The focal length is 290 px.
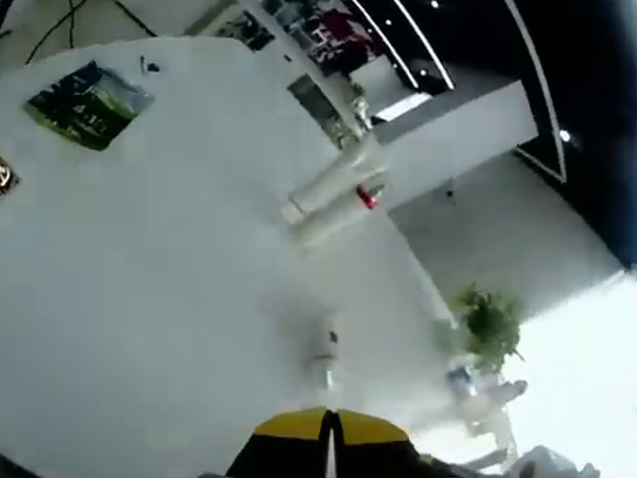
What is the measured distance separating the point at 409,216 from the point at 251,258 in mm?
3439

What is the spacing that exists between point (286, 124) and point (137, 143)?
528 millimetres

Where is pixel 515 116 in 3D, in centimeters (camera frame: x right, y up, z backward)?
(192.1, 131.7, -223.4)

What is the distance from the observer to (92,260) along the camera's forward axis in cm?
16.9

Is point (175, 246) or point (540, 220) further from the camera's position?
point (540, 220)

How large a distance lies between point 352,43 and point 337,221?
14.353 feet

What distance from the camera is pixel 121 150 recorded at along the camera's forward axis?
0.24 metres

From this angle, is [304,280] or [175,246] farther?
[304,280]

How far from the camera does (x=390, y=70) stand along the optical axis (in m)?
4.95

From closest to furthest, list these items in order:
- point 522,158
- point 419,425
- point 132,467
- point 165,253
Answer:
1. point 132,467
2. point 165,253
3. point 419,425
4. point 522,158

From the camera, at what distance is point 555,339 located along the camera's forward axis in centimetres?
169.7

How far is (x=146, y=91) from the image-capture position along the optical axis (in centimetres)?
30.9

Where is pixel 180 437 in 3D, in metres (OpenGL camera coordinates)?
(-0.101, -0.135, -0.152)

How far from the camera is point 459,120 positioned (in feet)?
7.74

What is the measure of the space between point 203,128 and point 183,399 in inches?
14.25

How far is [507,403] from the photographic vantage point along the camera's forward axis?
27.88 inches

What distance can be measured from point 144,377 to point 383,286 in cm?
61.9

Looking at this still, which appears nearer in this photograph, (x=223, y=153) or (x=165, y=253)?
(x=165, y=253)

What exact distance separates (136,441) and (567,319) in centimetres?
278.1

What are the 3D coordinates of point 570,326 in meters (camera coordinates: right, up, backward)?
(2.110, -0.648, -1.665)

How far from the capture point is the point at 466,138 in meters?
2.45

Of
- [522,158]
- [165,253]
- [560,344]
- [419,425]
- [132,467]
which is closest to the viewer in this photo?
[132,467]

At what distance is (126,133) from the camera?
0.25m
